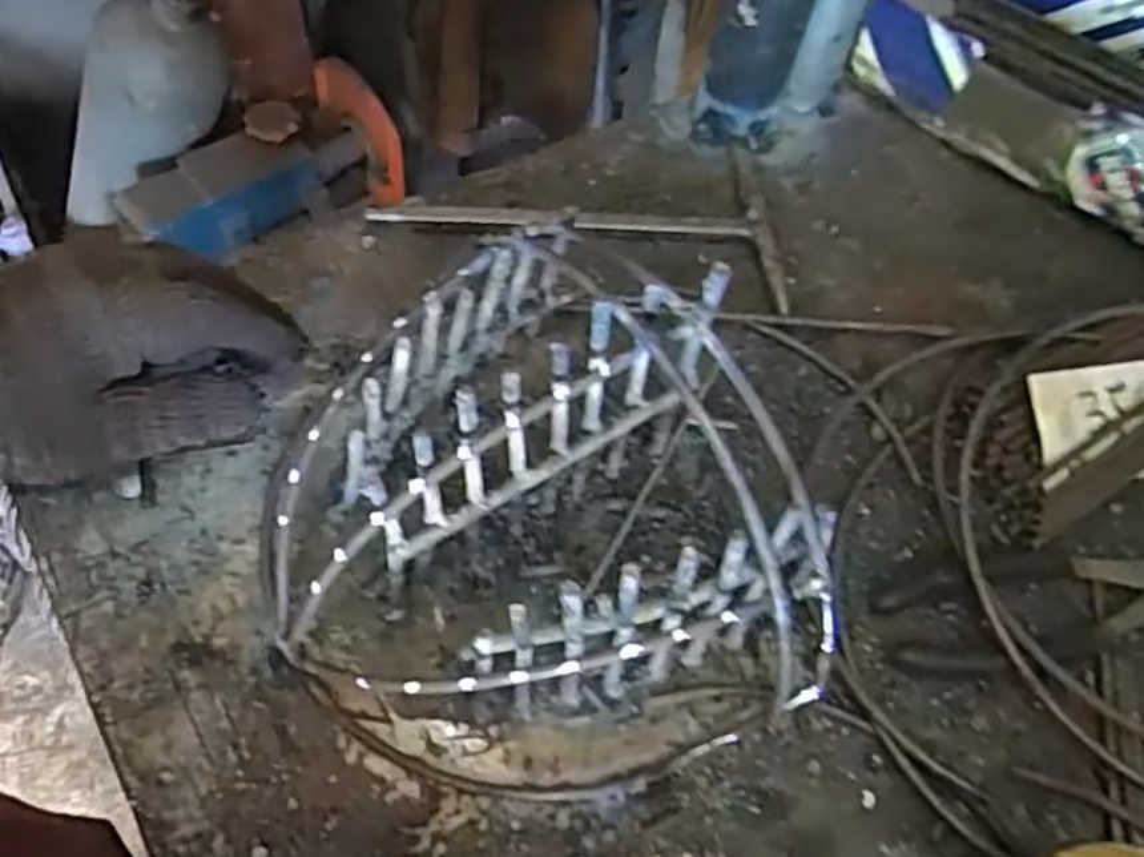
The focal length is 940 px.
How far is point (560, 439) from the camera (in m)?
0.31
